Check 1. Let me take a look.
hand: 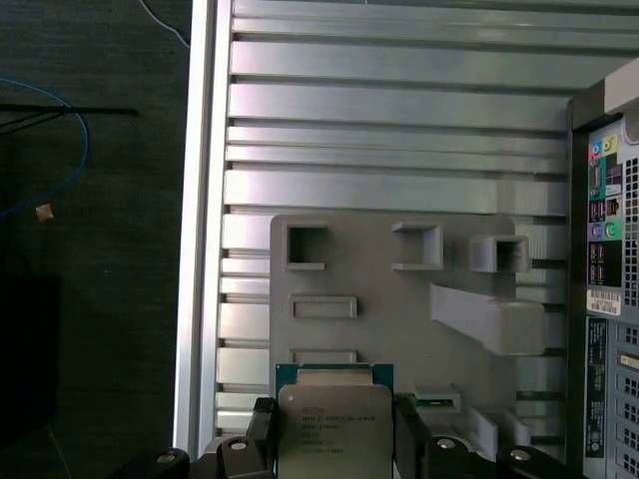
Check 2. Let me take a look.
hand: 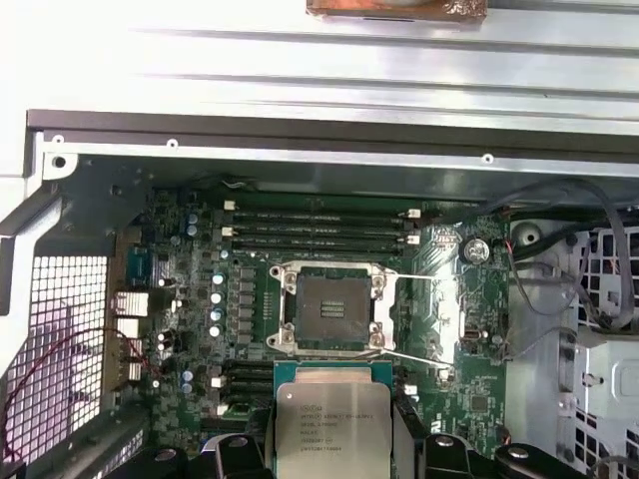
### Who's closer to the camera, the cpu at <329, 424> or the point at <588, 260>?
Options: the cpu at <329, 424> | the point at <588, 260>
the cpu at <329, 424>

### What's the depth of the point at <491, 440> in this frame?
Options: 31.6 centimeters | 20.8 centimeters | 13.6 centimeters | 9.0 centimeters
31.6 centimeters

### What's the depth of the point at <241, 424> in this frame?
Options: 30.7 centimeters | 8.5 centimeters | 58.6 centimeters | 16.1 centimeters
30.7 centimeters

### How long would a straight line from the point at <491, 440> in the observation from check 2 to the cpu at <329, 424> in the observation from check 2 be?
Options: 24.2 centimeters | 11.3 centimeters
24.2 centimeters

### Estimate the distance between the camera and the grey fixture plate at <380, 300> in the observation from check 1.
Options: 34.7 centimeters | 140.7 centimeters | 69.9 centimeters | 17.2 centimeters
34.7 centimeters

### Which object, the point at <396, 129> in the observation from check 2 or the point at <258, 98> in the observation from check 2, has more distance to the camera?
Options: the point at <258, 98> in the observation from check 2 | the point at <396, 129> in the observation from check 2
the point at <258, 98> in the observation from check 2

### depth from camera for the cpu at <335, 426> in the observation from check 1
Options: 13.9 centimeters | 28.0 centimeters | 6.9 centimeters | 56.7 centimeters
13.9 centimeters

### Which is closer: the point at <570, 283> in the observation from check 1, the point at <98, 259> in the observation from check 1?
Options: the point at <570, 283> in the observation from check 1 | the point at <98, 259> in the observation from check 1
the point at <570, 283> in the observation from check 1

